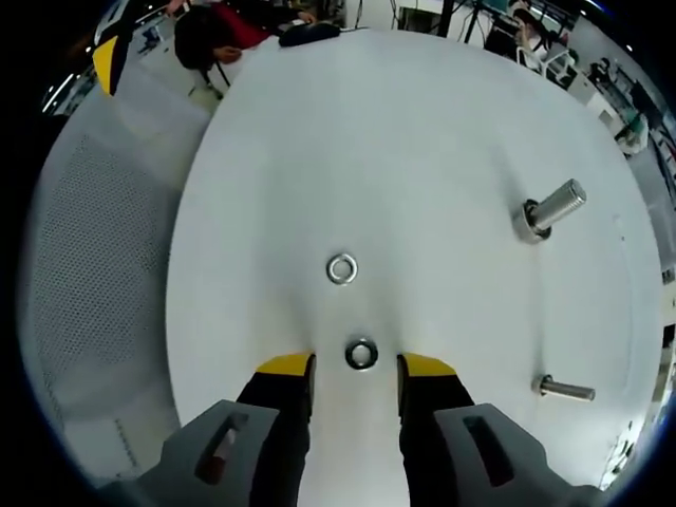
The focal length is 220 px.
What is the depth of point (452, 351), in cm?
11.7
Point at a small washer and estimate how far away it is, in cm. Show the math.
Position in the image: (343, 258)
Edge pixels: (326, 269), (357, 269)
Size in the image = 357 - 326 = 31 px
Real size ≈ 1.8 cm
Distance = focal length × real size / size in the image = 220 × 1.8 / 31 = 12.8 cm
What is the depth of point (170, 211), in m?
0.15
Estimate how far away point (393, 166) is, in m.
0.15
